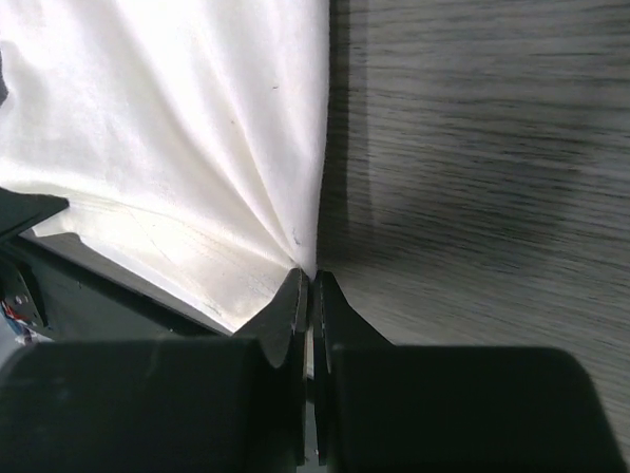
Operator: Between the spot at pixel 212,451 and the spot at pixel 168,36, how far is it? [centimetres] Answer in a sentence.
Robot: The direct distance between the spot at pixel 168,36 and the spot at pixel 212,451 works out to 15.2 centimeters.
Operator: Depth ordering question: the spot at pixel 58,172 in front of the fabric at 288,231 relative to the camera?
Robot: Nope
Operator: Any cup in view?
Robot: Nope
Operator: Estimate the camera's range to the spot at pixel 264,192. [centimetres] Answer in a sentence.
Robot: The camera sees the spot at pixel 264,192 at a depth of 14.5 centimeters.
